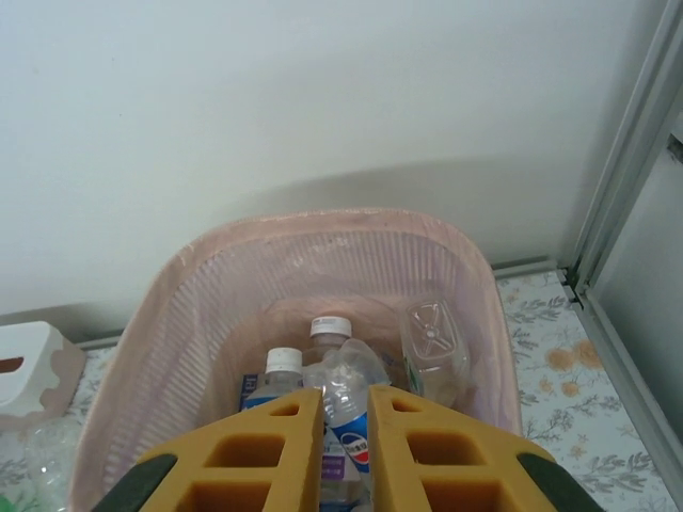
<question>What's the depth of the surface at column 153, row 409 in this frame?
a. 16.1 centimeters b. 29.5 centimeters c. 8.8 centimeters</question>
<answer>b</answer>
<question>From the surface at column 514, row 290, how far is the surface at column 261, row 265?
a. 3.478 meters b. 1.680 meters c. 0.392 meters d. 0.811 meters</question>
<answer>c</answer>
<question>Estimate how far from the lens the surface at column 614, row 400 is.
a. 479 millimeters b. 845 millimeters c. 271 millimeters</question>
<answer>a</answer>
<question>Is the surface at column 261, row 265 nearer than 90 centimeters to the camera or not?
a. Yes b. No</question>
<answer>a</answer>
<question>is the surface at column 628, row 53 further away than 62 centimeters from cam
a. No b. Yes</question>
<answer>a</answer>
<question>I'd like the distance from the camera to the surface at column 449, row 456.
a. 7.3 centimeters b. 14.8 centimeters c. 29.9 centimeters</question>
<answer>a</answer>
